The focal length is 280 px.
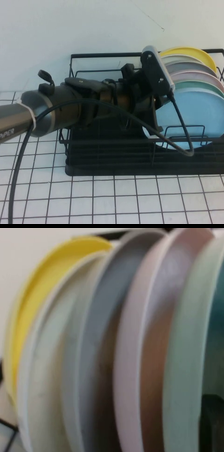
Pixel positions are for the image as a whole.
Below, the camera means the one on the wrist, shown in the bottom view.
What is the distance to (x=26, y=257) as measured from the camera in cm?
31.5

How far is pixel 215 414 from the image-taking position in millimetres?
93

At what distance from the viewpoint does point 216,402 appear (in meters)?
0.10

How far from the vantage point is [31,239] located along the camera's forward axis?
1.046ft

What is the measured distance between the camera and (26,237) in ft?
1.03

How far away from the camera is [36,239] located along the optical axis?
0.32 metres

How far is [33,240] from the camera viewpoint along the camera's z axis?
0.32 meters

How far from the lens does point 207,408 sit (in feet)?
0.33
